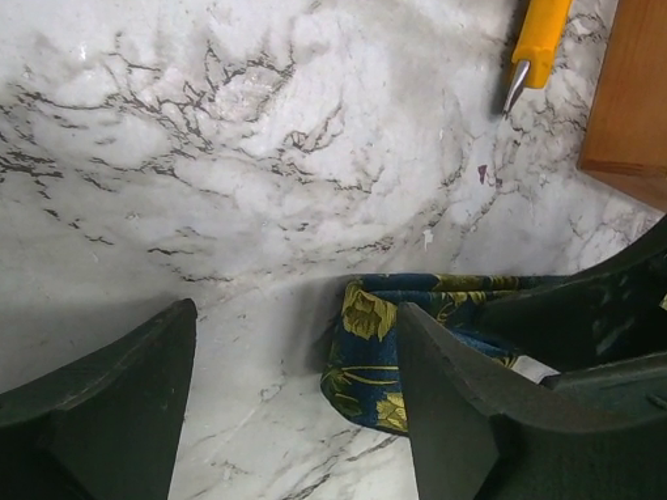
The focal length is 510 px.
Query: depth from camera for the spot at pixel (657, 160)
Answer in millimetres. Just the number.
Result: 280
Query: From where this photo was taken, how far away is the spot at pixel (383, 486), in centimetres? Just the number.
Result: 24.5
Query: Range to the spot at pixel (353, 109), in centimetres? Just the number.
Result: 17.9
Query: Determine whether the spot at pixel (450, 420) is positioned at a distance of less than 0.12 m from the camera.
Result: yes
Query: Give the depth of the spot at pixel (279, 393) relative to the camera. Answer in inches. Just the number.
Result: 7.3
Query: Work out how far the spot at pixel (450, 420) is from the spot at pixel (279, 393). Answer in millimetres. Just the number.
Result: 105
